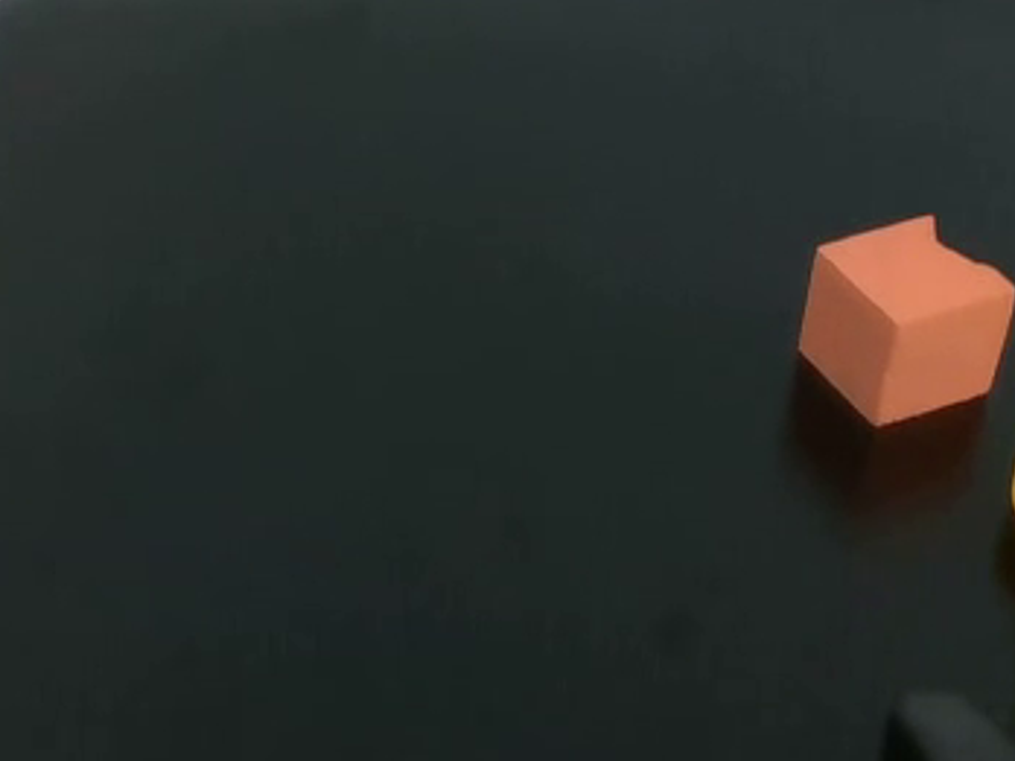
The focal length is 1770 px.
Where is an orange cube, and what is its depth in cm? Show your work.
Location: (902, 322)
Opposite edges: (800, 350), (1013, 289)
Span in the image = √((1013 − 800)² + (350 − 289)²) = 222 px
Real span ≈ 6.1 cm
Depth = focal length × real span / span in the image = 1770 × 6.1 / 222 = 48.6 cm
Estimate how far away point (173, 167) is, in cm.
59.9
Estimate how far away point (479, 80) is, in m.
0.641
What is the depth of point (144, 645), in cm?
43.2
